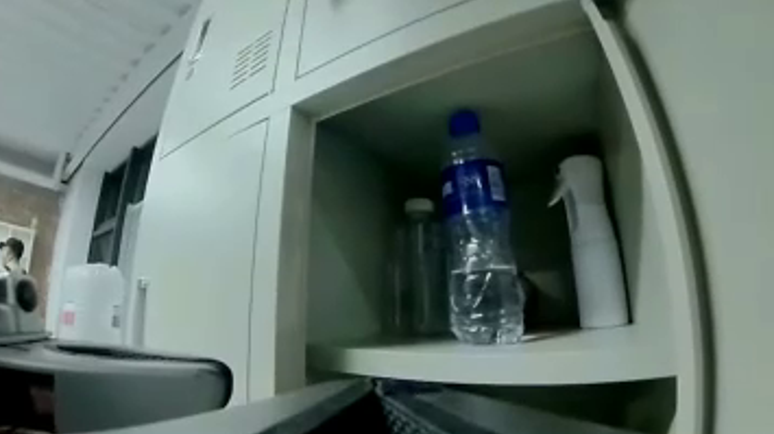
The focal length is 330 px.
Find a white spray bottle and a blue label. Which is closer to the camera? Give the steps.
White spray bottle: at (591, 243), depth ≈ 32.2 cm
Blue label: at (476, 188), depth ≈ 28.7 cm
Comparison: 28.7 < 32.2
Answer: blue label
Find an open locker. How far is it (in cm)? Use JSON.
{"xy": [515, 358], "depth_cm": 19.0}
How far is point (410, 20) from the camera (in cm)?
22.8
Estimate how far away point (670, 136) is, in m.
0.124
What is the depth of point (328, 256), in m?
0.333
